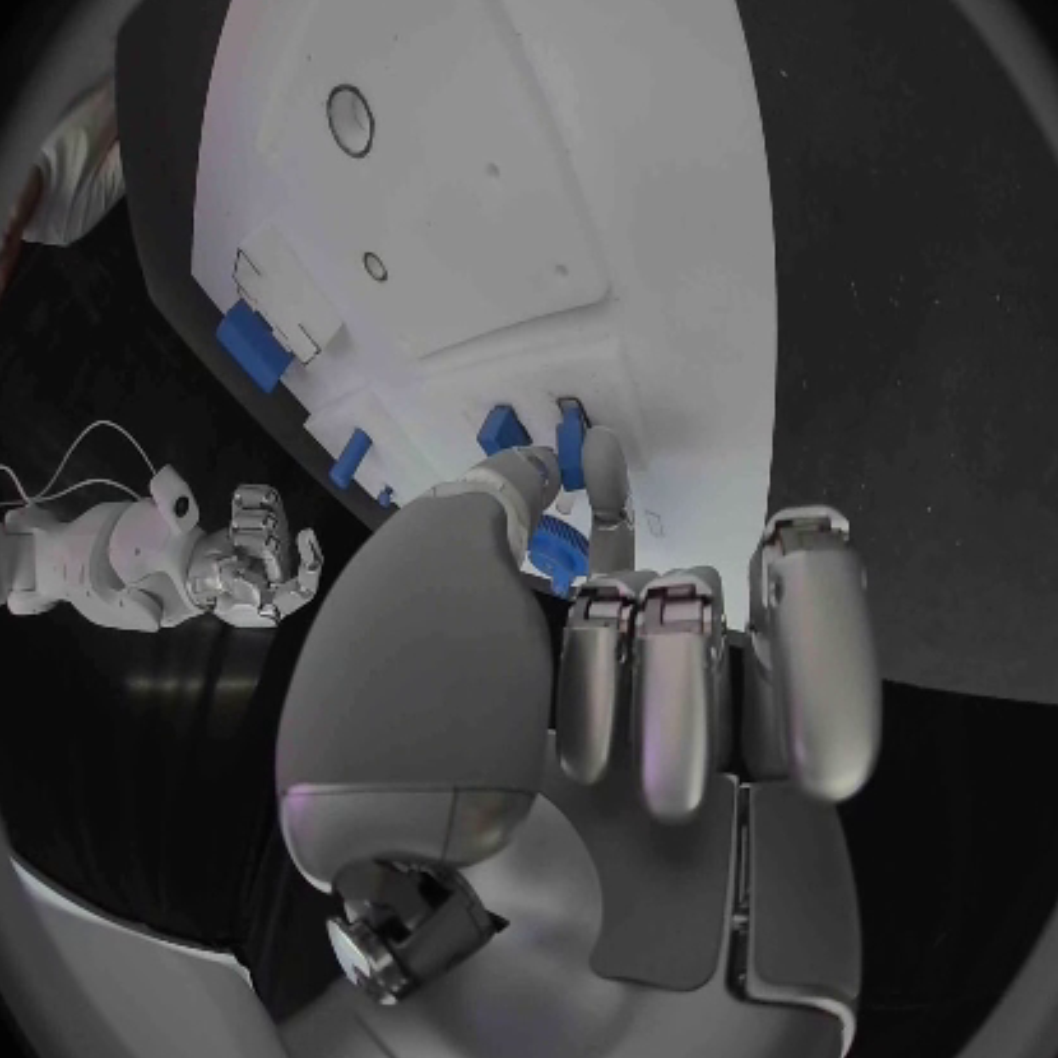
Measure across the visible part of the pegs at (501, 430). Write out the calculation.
Physical size ≈ 2.1 cm
Endpoints: (478, 442), (521, 420)
Size in the image = √((521 - 478)² + (442 - 420)²) = 48 px
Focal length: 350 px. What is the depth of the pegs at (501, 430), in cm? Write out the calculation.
Distance = focal length · physical size / size in the image = 350 · 2.1 / 48 = 15.3 cm
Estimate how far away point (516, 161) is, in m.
0.074
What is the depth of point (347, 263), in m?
0.120
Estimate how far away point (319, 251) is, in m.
0.121
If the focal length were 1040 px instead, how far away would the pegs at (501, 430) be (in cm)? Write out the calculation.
Distance = focal length · physical size / size in the image = 1040 · 2.1 / 48 = 45.5 cm
